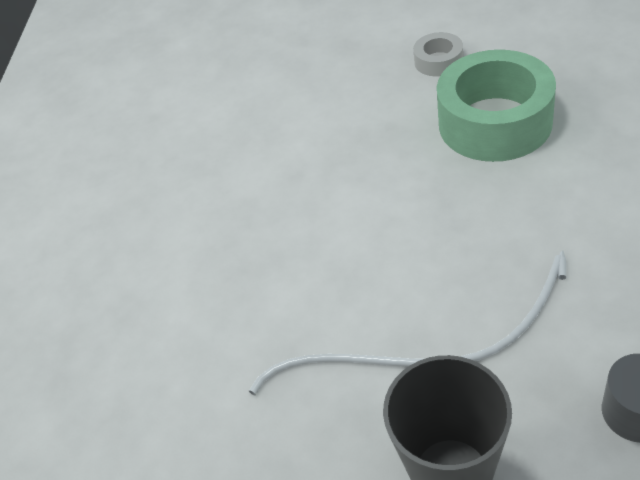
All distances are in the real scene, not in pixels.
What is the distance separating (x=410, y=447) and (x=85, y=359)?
0.30 metres

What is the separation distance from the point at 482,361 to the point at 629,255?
0.533ft

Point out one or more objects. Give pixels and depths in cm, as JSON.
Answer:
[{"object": "cup", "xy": [448, 419], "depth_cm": 56.0}]

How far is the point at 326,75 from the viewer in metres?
0.89

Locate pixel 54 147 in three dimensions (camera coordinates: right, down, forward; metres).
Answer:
(-0.297, -0.103, 0.883)

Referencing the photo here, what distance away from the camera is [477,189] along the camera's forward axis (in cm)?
74.1

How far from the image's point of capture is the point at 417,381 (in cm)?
52.6

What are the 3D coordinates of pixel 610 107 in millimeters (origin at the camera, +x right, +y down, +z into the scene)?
(289, -132, 785)

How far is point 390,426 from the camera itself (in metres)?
0.49

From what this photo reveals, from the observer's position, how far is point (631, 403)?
1.757 ft

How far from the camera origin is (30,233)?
2.617 ft

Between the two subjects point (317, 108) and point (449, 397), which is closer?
point (449, 397)

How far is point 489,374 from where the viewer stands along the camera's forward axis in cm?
50.4

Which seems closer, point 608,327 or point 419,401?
point 419,401

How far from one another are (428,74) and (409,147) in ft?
0.38

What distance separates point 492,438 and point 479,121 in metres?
0.32

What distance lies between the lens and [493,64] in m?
0.79

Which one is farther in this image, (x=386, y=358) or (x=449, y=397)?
(x=386, y=358)
